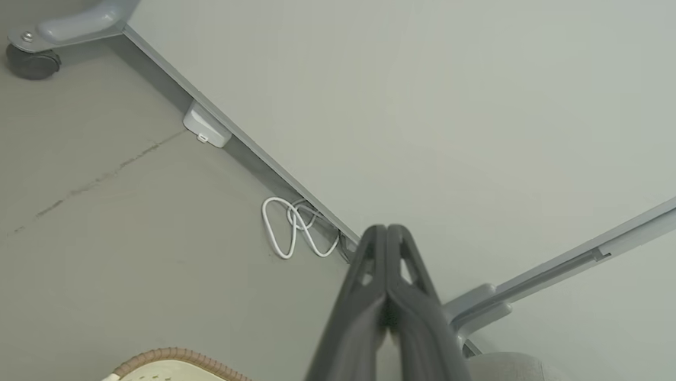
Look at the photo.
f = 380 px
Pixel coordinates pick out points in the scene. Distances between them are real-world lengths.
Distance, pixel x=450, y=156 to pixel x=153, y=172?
around 55.0 cm
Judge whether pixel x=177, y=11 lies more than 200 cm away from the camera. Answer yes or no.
no
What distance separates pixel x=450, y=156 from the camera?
around 73.8 cm
